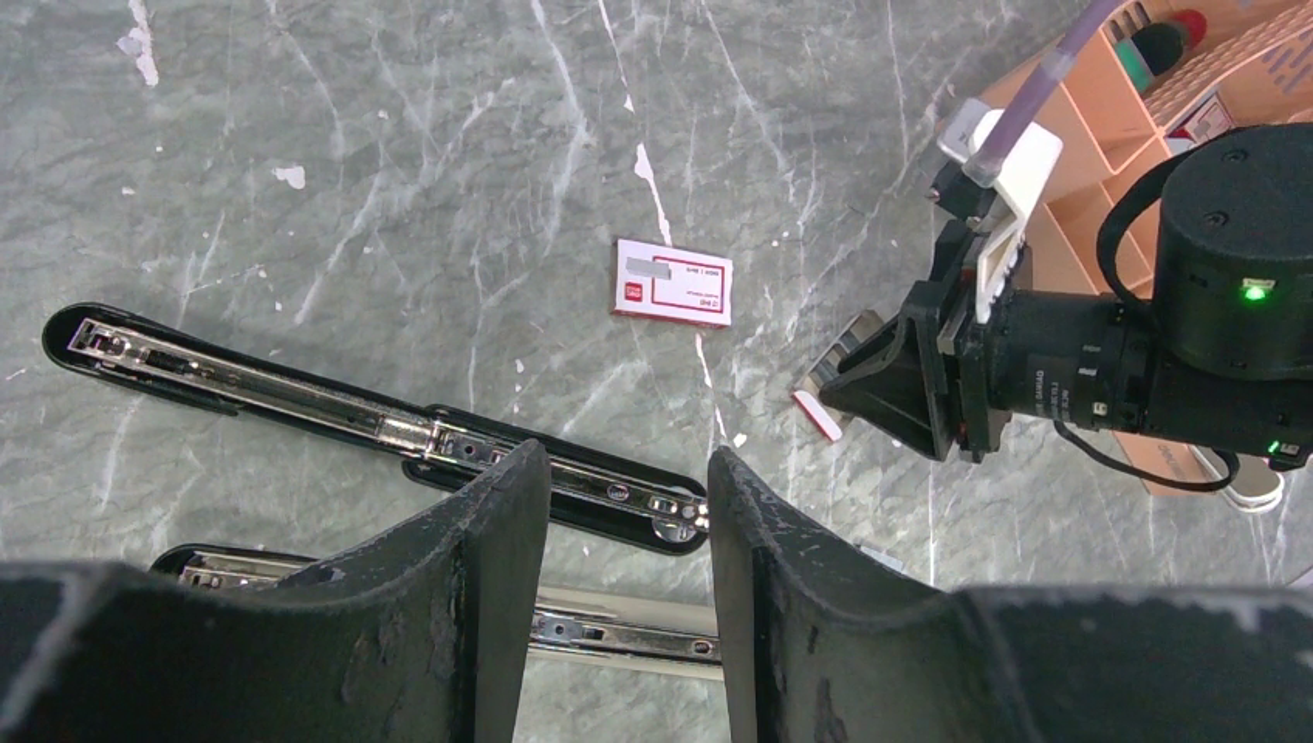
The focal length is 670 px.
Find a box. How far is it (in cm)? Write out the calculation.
Location: (672, 282)
Opposite edges: (668, 319), (677, 250)
Apparent span = sqrt((677 - 668)^2 + (319 - 250)^2) = 70 px
Physical span: about 3.9 cm
Depth = focal length * physical span / apparent span = 670 * 3.9 / 70 = 37.3 cm
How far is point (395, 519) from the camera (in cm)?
30.3
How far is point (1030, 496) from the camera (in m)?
0.455
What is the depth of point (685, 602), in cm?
34.9
